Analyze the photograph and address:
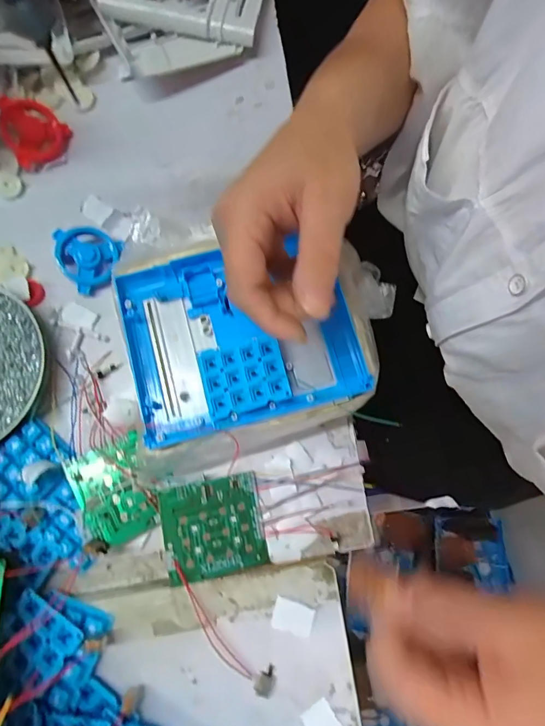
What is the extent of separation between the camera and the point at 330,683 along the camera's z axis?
0.946 feet

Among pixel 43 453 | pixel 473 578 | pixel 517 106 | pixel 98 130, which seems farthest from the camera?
pixel 473 578

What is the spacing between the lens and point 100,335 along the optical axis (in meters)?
0.35

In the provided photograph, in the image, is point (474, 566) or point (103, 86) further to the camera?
point (474, 566)

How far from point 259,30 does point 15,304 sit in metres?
0.34

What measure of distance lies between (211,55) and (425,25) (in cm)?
20.8

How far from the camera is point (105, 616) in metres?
0.29

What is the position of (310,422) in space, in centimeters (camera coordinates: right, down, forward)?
(2.8, 4.3, 30.3)

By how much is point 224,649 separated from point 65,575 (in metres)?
0.13

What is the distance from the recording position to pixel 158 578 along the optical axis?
0.31m

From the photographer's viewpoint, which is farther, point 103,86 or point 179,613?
point 103,86

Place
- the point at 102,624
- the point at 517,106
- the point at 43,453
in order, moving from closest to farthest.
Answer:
the point at 517,106 < the point at 102,624 < the point at 43,453

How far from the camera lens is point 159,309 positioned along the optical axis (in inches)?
12.61

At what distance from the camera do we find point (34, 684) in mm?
261

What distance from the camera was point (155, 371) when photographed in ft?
1.03

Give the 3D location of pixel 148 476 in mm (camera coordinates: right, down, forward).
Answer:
(-89, 81, 298)

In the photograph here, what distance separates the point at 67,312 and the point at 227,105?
0.24 metres

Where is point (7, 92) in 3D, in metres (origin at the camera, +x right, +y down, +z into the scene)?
(-0.236, -0.241, 0.371)

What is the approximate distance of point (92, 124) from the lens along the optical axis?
394 millimetres

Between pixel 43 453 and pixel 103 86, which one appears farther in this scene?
pixel 103 86

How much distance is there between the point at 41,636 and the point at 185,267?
10.73 inches

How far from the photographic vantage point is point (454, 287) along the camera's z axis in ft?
0.87

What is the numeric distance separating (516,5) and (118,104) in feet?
1.08
